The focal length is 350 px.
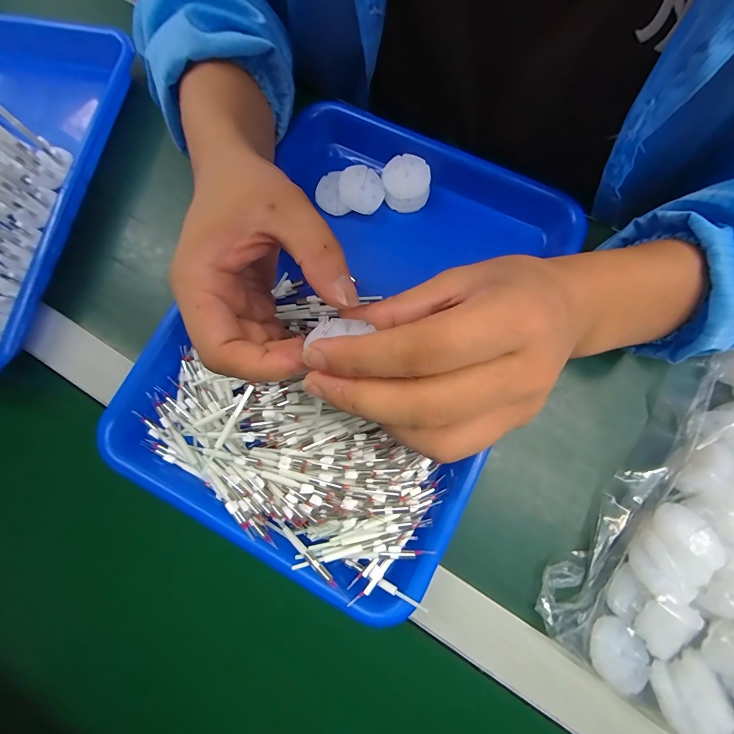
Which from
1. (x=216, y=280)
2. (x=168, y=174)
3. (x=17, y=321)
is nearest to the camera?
(x=216, y=280)

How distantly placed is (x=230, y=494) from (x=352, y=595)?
10.1 centimetres

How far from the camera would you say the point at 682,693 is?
0.656ft

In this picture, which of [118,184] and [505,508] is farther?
[118,184]

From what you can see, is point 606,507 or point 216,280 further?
point 606,507

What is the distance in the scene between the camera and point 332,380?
5.89 inches

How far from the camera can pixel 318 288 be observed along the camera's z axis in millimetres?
164

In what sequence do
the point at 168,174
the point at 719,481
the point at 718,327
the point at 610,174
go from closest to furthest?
the point at 718,327, the point at 719,481, the point at 610,174, the point at 168,174

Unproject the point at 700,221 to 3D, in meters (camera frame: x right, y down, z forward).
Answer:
(0.186, -0.081, 0.193)

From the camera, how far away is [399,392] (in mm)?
139

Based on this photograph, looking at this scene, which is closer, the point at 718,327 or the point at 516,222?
the point at 718,327

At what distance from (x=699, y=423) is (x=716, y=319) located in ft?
0.282

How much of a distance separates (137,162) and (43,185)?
0.260 feet

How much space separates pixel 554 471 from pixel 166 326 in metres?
0.305

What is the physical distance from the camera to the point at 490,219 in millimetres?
288

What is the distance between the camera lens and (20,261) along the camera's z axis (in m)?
0.289

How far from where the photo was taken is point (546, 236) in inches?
10.93

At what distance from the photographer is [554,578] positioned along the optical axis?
0.756ft

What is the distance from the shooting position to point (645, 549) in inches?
8.48

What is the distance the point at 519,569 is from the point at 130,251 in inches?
15.76

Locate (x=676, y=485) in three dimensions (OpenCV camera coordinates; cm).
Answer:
(20.0, 7.7, 22.4)

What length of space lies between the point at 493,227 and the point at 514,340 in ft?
0.633

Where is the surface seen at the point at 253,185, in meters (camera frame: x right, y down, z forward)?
(-0.056, -0.090, 0.171)
